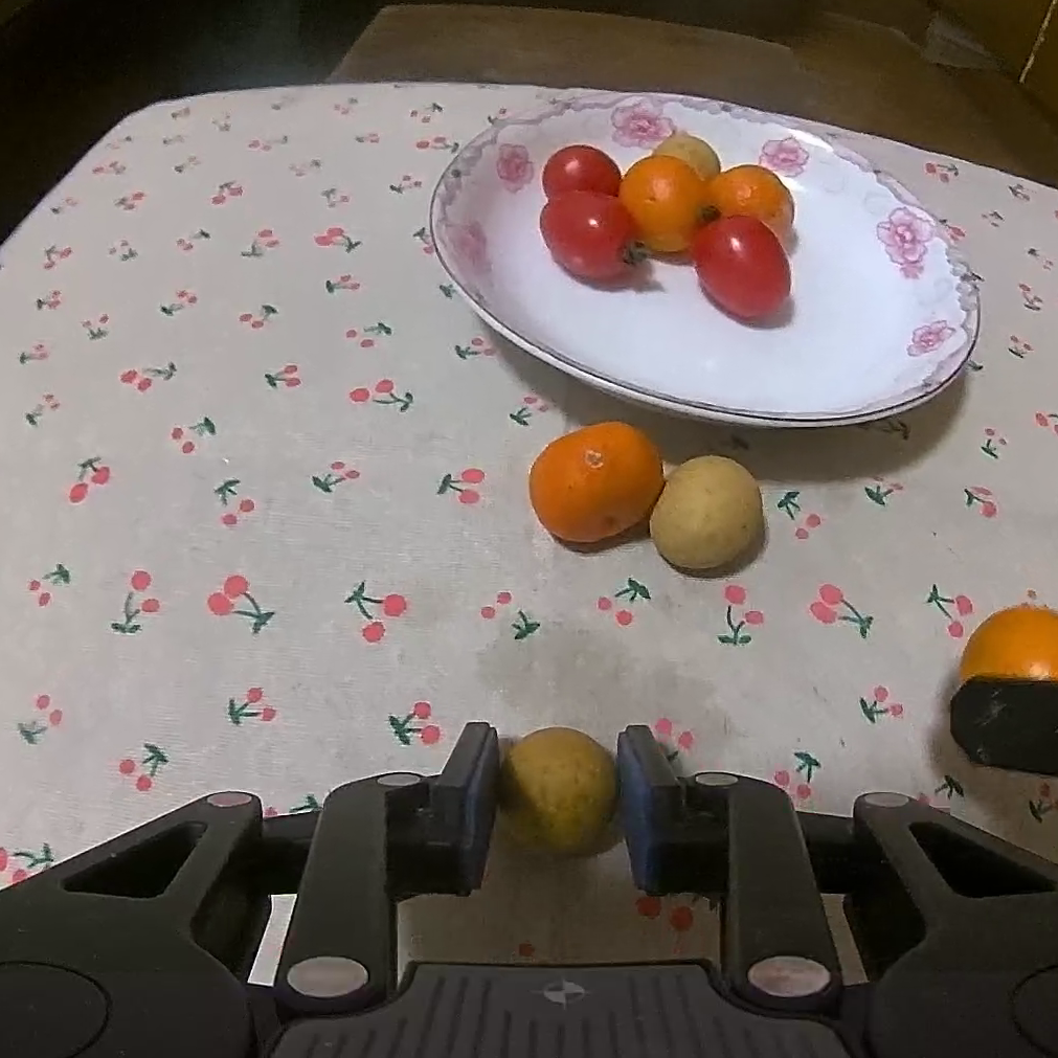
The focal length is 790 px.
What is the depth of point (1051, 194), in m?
0.335
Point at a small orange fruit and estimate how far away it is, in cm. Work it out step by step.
Location: (597, 479)
Opposite edges: (533, 508), (659, 457)
Span in the image = sqrt((659 - 533)**2 + (508 - 457)**2) = 136 px
Physical span ~ 3.4 cm
Distance from the camera = focal length * physical span / span in the image = 790 * 3.4 / 136 = 19.8 cm
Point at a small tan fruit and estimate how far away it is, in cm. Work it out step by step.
Location: (707, 517)
Opposite edges: (706, 456), (706, 570)
Span in the image = 570 - 456 = 114 px
Physical span ~ 2.9 cm
Distance from the camera = focal length * physical span / span in the image = 790 * 2.9 / 114 = 20.1 cm
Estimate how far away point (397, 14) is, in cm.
42.0
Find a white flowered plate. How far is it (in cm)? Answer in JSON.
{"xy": [881, 323], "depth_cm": 25.4}
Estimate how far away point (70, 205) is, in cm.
27.8
